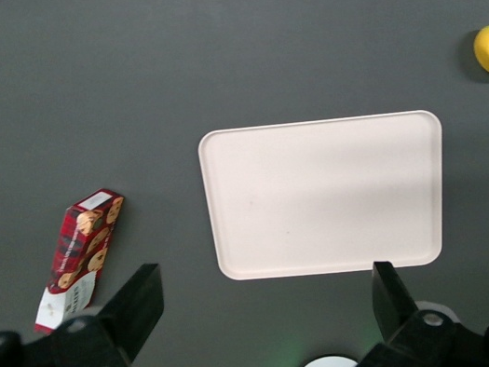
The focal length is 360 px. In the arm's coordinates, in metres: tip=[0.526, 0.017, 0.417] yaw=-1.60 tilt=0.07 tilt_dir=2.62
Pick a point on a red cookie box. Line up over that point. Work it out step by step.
Red cookie box: at (88, 222)
Spot straight below the gripper: (289, 123)
Gap right in the image ≈ -0.286 m
Gap up in the image ≈ -0.126 m
Image right, in the arm's axes = (cos(yaw), sin(yaw)) = (cos(-1.60), sin(-1.60)) = (-0.029, -1.000)
Image up, in the arm's axes = (-sin(yaw), cos(yaw)) = (1.000, -0.029)
Move = gap right · image right + gap up · image up = -0.286 · (-0.029, -1.000) + (-0.126) · (1.000, -0.029) = (-0.118, 0.290) m
New position = tip + move = (0.526, 0.017) + (-0.118, 0.290) = (0.408, 0.307) m
Length of the move = √((-0.118)² + 0.290²) = 0.313 m
Lined up to begin with (within 0.02 m)? 0.313 ≥ 0.02, so no
